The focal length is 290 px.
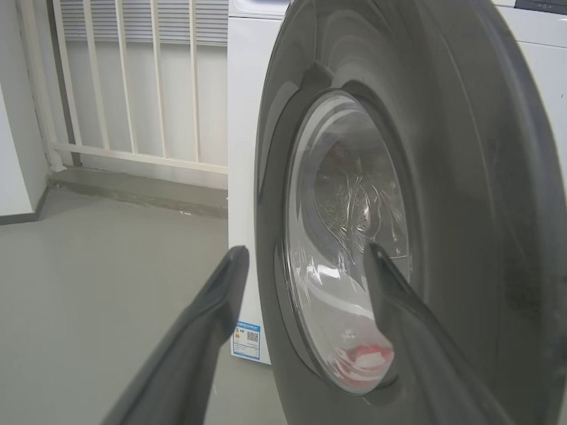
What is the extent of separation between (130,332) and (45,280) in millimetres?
441

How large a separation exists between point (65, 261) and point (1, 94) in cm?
77.3

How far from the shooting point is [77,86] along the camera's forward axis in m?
1.594

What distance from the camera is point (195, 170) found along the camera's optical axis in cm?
164.4

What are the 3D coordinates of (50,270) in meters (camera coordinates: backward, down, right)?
(-1.063, 0.207, -0.836)

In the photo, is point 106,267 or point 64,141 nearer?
point 106,267

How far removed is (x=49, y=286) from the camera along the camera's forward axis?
975 millimetres

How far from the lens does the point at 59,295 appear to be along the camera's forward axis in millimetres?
935

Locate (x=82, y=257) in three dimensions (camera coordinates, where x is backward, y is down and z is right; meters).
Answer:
(-1.152, 0.177, -0.779)

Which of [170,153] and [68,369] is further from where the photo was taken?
[170,153]

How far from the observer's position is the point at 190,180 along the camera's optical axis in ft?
5.585

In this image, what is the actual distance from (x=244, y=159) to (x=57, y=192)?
71.37 inches

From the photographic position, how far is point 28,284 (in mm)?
979

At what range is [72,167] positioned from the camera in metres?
1.854

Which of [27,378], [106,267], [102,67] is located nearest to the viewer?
[27,378]

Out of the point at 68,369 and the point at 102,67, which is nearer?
the point at 68,369

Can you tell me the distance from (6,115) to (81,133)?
439 mm

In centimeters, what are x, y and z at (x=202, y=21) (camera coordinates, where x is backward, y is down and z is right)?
(-127.3, -81.2, -34.3)

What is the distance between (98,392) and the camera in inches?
25.03

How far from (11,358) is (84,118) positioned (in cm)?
135.9

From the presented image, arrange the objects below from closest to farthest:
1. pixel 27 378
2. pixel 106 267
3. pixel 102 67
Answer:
pixel 27 378 < pixel 106 267 < pixel 102 67

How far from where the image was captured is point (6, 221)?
1.374 m

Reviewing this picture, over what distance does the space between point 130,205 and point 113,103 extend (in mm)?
542
